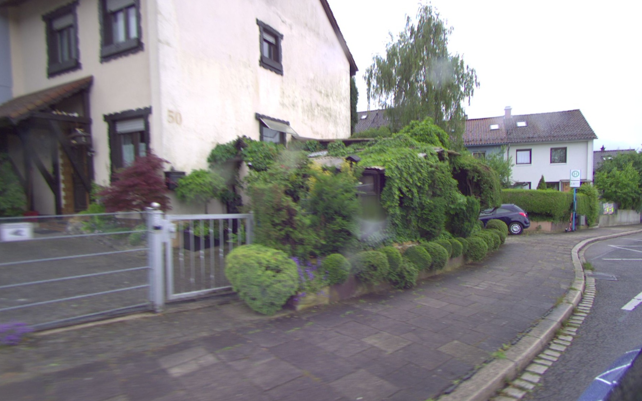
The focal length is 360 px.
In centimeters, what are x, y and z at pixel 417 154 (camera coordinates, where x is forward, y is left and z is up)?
(704, -191, 88)

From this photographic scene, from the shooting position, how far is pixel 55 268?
558cm

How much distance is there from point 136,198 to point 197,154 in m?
1.70

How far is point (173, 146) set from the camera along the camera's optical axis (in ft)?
24.0

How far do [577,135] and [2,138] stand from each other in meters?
34.7

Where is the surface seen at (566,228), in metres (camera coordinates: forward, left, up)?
(19.73, -13.55, -1.49)

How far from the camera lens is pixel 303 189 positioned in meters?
6.36

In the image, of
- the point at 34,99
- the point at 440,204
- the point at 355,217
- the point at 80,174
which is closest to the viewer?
the point at 355,217

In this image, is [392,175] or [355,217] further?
[392,175]

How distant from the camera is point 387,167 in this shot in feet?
21.0

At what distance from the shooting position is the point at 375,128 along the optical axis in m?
14.2

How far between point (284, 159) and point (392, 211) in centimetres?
272

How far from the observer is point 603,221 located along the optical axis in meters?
24.2

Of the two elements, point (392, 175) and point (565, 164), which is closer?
point (392, 175)

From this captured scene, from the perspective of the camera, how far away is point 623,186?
27.1 metres

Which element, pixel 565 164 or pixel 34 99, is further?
pixel 565 164

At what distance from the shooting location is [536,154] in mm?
29992

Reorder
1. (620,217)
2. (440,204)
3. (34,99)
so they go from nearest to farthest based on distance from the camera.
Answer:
1. (440,204)
2. (34,99)
3. (620,217)

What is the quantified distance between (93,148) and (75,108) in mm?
1211

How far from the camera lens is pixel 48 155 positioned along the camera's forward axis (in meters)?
9.60

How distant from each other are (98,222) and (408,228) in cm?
669

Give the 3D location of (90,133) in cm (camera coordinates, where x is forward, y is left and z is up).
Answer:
(848, 546, 154)

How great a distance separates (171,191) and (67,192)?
402cm
